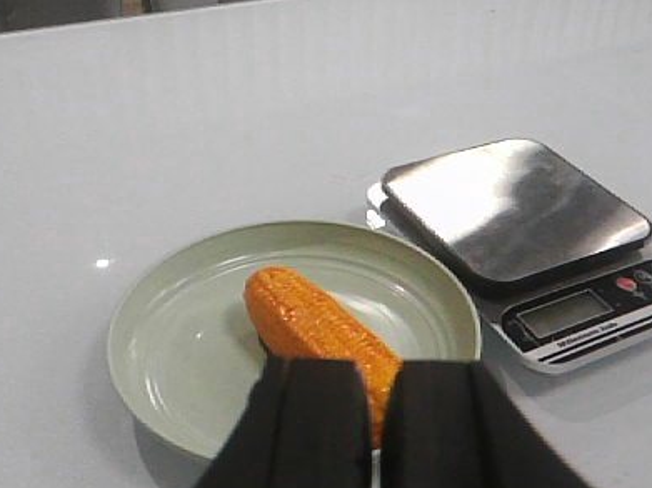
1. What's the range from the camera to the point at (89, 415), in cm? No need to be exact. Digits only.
43
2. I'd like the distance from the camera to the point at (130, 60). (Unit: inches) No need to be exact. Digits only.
32
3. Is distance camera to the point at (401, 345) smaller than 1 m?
yes
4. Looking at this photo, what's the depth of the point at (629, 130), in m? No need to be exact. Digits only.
0.70
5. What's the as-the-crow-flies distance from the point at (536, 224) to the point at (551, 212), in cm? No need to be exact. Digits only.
2
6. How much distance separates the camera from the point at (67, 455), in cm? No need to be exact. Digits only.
41
